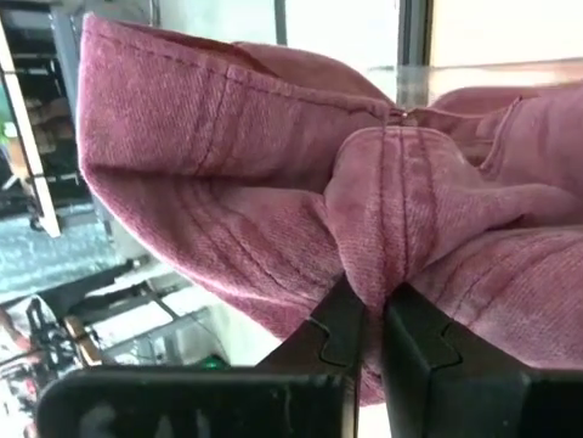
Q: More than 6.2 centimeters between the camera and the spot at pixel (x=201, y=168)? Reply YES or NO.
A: YES
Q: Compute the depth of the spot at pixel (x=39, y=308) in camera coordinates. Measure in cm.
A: Close to 327.4 centimeters.
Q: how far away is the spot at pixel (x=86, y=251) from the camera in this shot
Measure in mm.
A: Depth: 3711 millimeters.
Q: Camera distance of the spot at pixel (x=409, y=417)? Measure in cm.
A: Around 6.9 centimeters.
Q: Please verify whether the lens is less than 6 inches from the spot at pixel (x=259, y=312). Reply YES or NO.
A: YES
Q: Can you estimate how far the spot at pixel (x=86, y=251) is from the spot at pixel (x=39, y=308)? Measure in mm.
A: Best guess: 619 millimeters.
